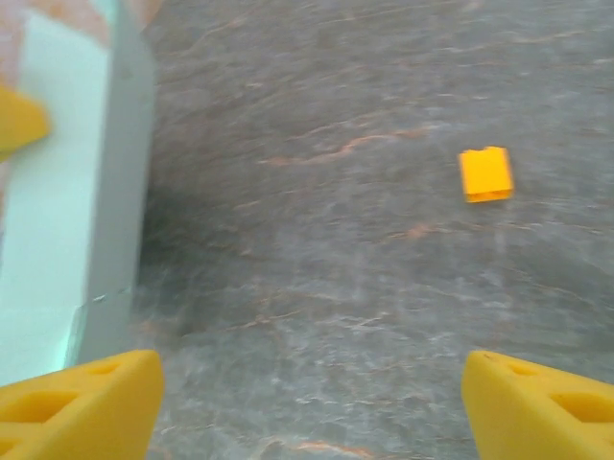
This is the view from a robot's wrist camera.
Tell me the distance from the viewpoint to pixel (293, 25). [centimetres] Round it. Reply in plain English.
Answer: The z-distance from the camera to pixel (293, 25) is 48 centimetres.
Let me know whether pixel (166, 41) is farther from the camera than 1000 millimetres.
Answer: no
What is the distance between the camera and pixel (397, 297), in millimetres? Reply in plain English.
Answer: The range from the camera to pixel (397, 297) is 290 millimetres.
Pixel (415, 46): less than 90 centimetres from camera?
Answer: yes
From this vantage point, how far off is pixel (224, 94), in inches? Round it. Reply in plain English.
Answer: The distance between the lens and pixel (224, 94) is 19 inches.
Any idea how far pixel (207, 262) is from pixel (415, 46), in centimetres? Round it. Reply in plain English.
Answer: Pixel (207, 262) and pixel (415, 46) sit about 31 centimetres from each other.
